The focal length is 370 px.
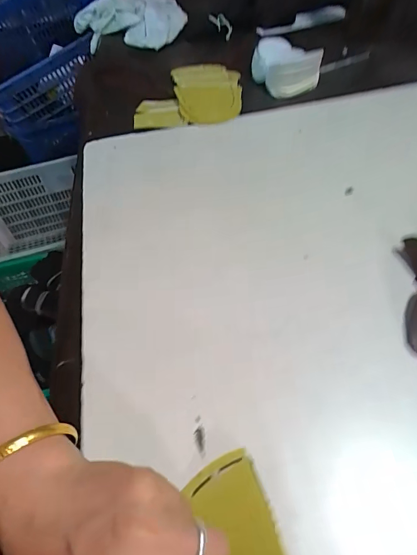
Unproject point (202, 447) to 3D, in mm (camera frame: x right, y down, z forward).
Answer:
(-4, 124, 266)

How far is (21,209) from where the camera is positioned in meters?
1.405

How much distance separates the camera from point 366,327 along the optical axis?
33.0 centimetres

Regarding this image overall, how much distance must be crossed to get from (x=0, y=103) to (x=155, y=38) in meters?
0.874

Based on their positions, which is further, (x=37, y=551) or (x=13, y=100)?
(x=13, y=100)

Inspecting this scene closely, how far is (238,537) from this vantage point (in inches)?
8.57

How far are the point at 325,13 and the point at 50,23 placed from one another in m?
1.432

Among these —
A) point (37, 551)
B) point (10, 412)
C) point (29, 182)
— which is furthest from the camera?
point (29, 182)

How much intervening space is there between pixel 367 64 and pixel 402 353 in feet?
1.880

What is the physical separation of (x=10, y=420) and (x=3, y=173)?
4.193 ft

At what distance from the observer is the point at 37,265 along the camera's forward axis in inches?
40.39

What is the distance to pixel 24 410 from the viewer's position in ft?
0.746

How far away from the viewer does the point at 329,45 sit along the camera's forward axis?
76.5 centimetres

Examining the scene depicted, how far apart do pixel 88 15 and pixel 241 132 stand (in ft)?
2.121

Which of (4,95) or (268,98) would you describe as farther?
(4,95)

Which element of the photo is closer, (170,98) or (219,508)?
(219,508)

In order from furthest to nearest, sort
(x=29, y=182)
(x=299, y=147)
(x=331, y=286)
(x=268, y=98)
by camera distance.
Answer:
(x=29, y=182)
(x=268, y=98)
(x=299, y=147)
(x=331, y=286)

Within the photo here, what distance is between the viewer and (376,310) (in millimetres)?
337

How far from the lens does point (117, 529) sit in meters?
0.170

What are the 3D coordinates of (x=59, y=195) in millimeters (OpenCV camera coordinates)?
(-568, -312, 1400)

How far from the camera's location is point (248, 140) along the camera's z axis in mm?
525

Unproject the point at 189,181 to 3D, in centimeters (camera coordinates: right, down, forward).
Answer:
(-2.8, -13.7, 52.2)

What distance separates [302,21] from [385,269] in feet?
2.386
